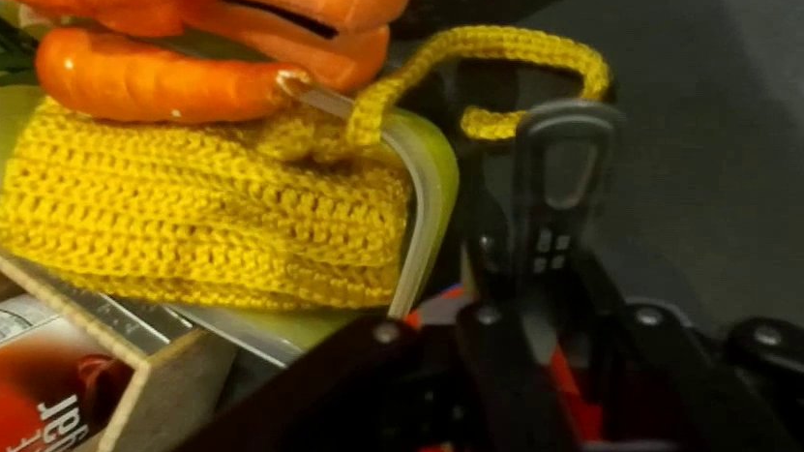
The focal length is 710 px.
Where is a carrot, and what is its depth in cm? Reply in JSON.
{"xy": [119, 79], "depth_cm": 26.6}
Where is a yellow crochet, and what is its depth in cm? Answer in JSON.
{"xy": [244, 215], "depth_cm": 28.6}
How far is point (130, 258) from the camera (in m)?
0.291
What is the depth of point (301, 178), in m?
0.277
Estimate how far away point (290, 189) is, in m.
0.277
